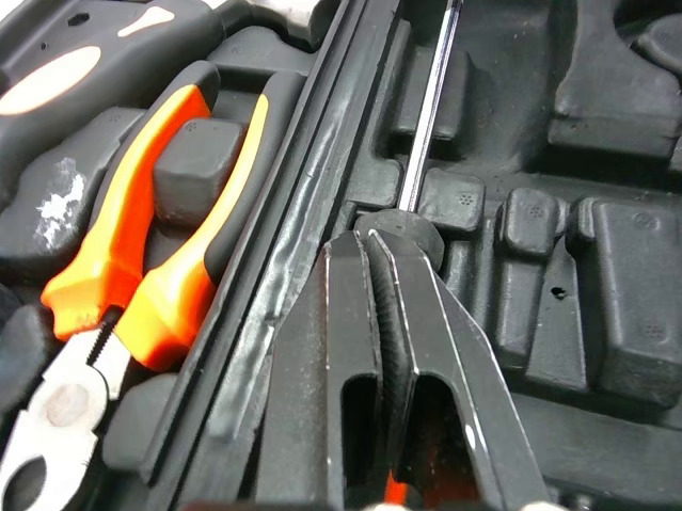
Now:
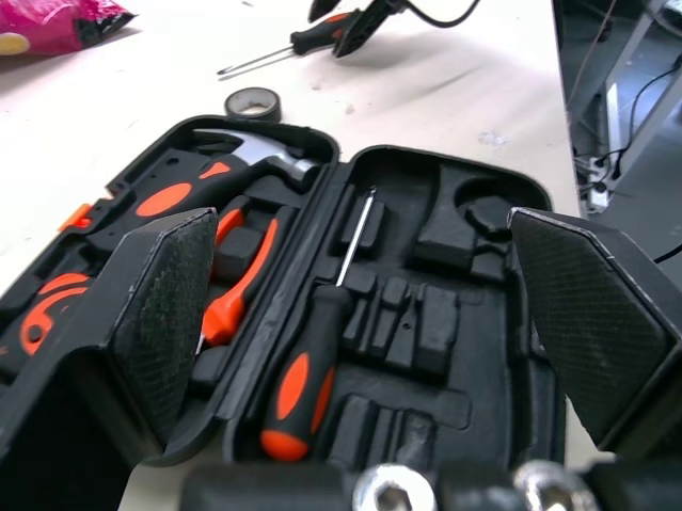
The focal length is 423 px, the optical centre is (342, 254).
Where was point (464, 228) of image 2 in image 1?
[650, 77]
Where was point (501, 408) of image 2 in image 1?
out of view
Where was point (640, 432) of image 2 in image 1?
on the gripper
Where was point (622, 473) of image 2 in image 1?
on the gripper
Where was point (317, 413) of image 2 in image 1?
hidden
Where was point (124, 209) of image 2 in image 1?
out of view
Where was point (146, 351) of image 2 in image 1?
on the gripper
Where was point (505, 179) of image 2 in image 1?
out of view
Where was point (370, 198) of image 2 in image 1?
[444, 43]
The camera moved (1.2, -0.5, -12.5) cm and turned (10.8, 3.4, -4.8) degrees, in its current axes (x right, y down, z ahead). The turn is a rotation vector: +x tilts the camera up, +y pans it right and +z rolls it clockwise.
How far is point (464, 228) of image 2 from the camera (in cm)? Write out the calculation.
Match in image 1: (650, 77)
Lens distortion: small
Without the rotation = (650, 77) rotated by (-10.8, -3.4, 4.8) degrees = (608, 192)
Parallax in x = 608 - 464 = 144 px
Pixels from centre = 608 - 342 = 266 px
Depth = (focal length · move right - pixels from centre · move ahead) / parallax = (423 · 1.2 - 266 · (-12.5)) / 144 = (507.6 - (-3325)) / 144 = 3832.6 / 144 = 26.6 cm
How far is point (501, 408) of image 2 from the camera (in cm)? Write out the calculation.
Match in image 1: out of view, so can't triangulate
Estimated depth ≈ 20.7 cm
